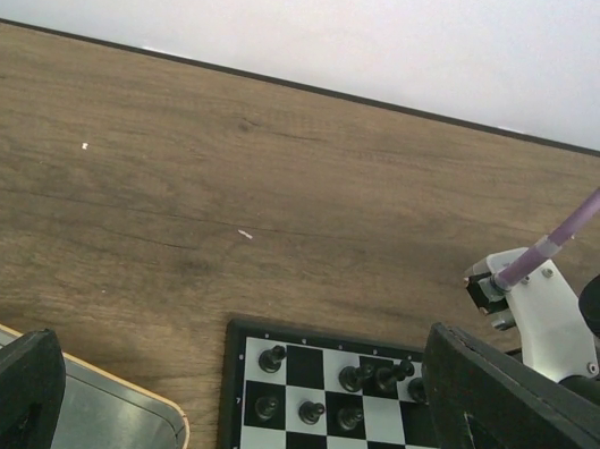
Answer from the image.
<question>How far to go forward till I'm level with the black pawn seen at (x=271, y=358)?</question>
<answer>17.7 cm forward.</answer>
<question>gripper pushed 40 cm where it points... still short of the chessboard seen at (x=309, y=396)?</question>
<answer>no</answer>
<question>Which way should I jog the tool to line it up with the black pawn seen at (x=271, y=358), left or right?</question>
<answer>That's right.</answer>
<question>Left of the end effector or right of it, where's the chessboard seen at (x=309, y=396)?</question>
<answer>For the chessboard seen at (x=309, y=396), it's right.</answer>
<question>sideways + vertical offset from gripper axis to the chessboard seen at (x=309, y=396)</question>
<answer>Go 5.1 cm right and 21.0 cm down.</answer>
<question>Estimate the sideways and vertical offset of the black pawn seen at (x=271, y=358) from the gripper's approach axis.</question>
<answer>It's 2.2 cm right and 18.0 cm down in the gripper's frame.</answer>
